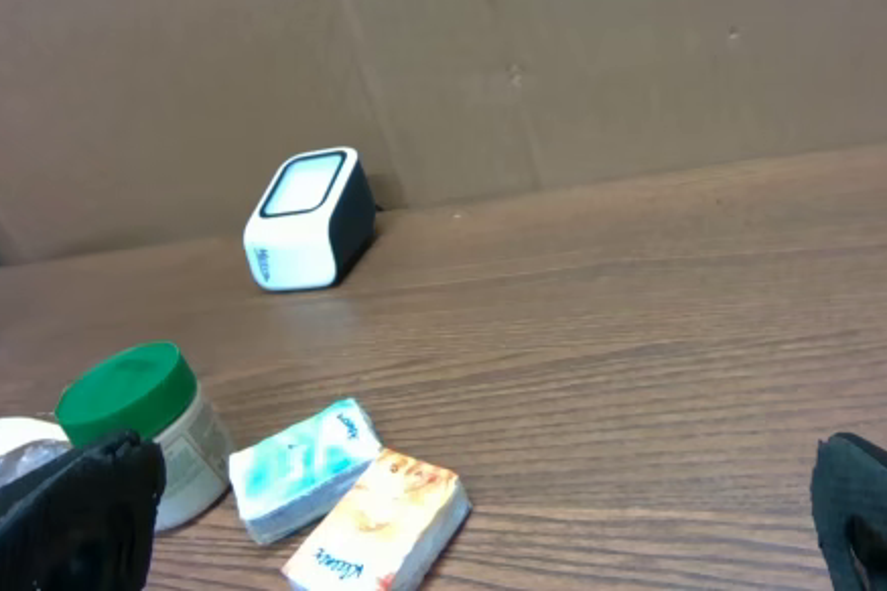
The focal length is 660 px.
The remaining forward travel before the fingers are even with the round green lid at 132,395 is 19.8cm.
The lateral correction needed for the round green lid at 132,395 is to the left.
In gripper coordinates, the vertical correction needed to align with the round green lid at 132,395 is 15.1cm down.
